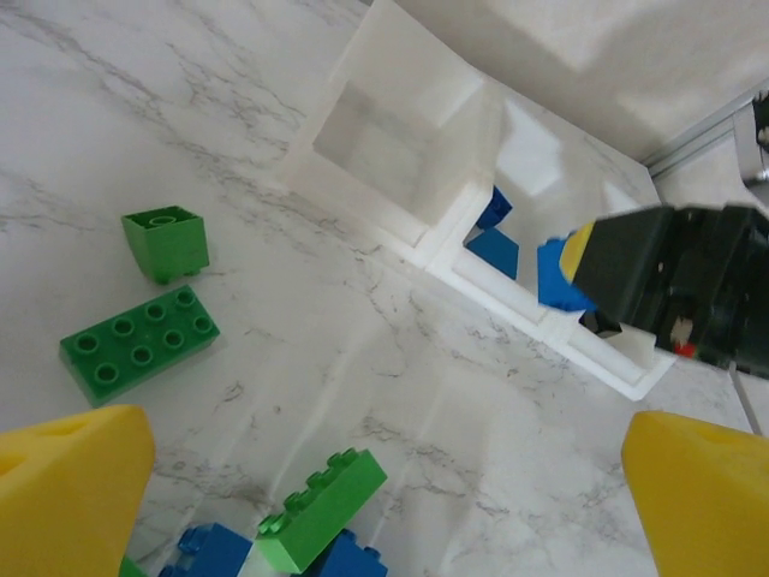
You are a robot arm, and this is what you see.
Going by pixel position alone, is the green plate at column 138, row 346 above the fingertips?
Yes
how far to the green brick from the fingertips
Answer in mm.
152 mm
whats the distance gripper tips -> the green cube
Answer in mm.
192 mm
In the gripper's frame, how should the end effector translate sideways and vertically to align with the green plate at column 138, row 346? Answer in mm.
Left by 116 mm; down by 58 mm
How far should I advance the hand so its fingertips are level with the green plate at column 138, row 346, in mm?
104 mm
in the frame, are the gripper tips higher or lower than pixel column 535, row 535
Higher
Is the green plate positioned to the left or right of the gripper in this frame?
Left
